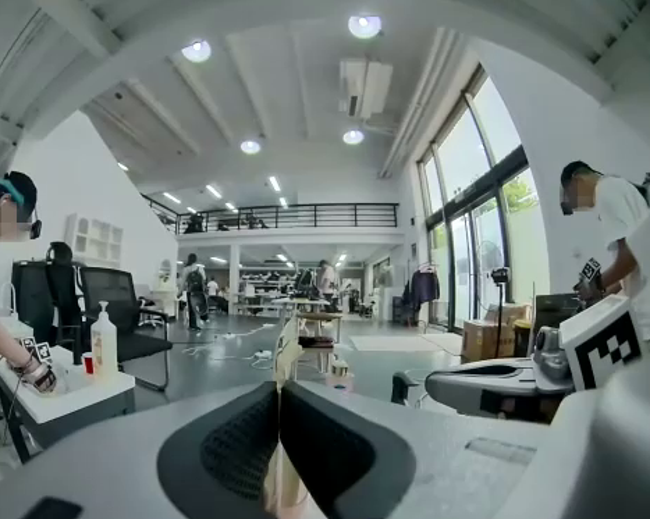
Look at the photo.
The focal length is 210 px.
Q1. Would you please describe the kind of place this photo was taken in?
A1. It was taken in a large, high-ceilinged indoor workspace with white walls and tall windows.

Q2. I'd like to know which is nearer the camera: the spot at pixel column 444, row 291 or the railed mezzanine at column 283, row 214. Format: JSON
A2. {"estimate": "spot at pixel column 444, row 291"}

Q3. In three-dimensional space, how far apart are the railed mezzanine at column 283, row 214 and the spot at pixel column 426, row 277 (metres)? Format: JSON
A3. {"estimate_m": 4.36}

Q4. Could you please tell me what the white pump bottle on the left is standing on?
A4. The white pump bottle is standing on a white table.

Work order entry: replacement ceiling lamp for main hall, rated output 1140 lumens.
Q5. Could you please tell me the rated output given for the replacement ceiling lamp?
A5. The rated output given is 1140 lumens.

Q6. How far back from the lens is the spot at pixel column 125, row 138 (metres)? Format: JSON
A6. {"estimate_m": 4.17}

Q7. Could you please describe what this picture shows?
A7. A wide-angle view past dark gripper fingers shows a bright, open workspace with people, office chairs, tables, cardboard boxes and an upper level with a railing.

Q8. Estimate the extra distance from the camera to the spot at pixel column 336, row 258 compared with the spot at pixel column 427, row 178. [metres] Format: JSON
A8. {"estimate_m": 1.46}

